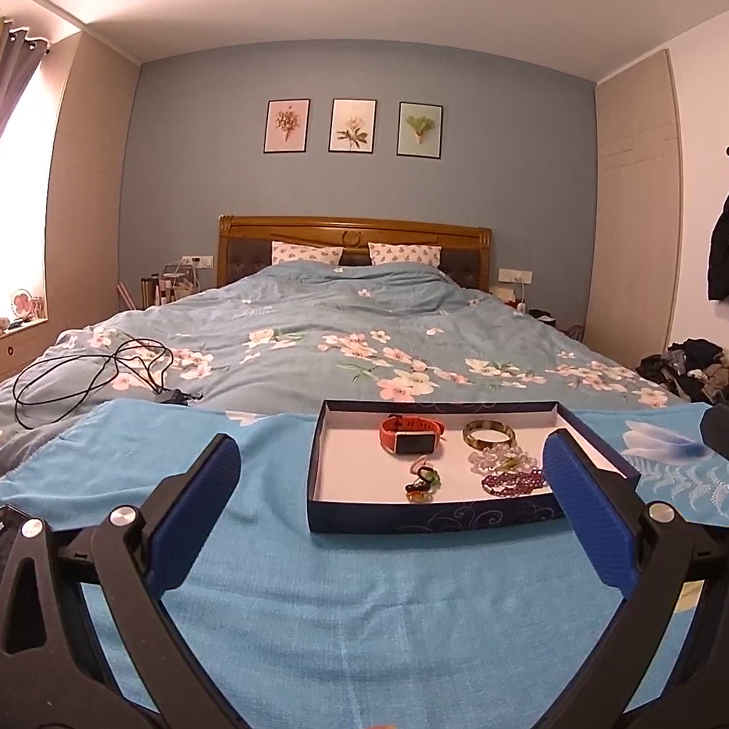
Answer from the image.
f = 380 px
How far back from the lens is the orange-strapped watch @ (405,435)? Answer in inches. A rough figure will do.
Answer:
14 in.
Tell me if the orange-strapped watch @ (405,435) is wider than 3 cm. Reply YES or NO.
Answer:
YES.
